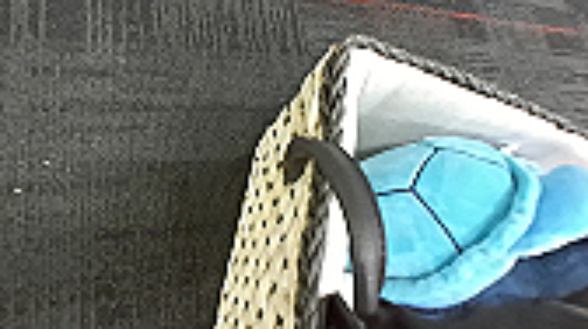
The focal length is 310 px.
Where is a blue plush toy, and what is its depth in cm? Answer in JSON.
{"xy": [477, 215], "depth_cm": 17.7}
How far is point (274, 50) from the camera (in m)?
0.381
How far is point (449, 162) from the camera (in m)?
0.191
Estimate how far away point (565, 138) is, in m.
0.234
